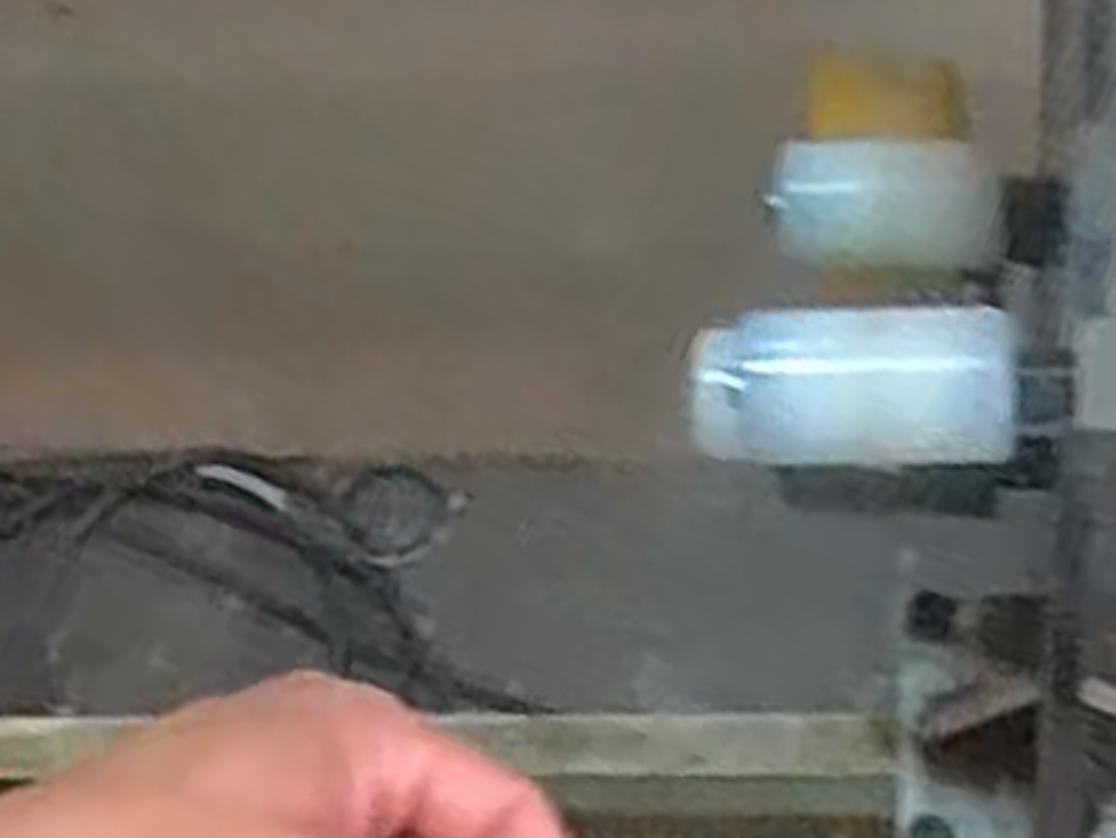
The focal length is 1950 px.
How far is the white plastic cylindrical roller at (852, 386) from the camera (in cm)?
43.4
